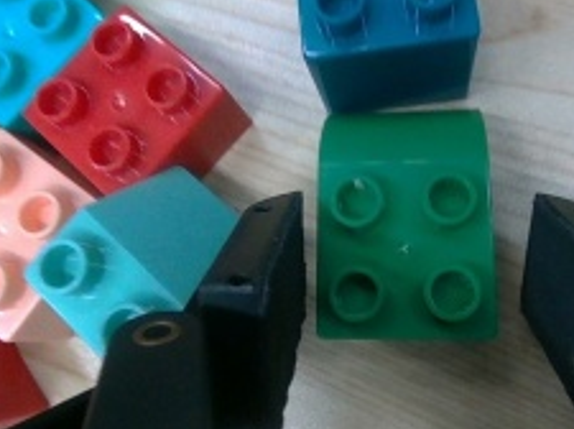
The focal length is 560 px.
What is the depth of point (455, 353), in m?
0.113
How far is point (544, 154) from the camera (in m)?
0.119
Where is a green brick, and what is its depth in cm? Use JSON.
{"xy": [404, 223], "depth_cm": 8.6}
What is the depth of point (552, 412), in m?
0.109
